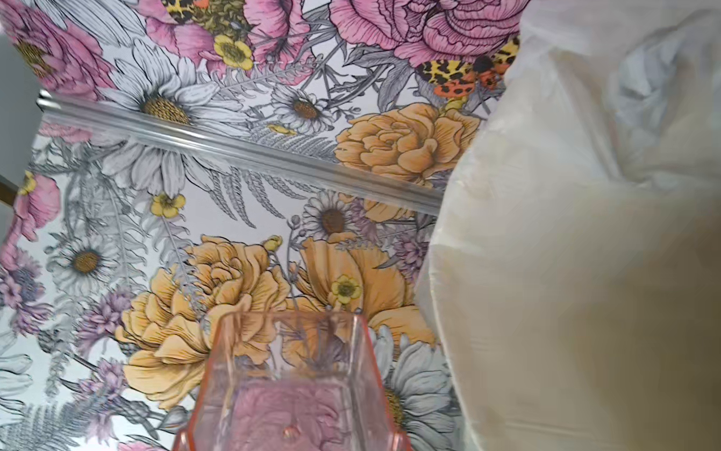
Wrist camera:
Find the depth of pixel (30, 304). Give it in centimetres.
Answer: 56.5 centimetres
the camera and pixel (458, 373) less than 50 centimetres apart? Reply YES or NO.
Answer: YES
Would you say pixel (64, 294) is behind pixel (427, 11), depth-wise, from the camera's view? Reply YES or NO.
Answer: YES
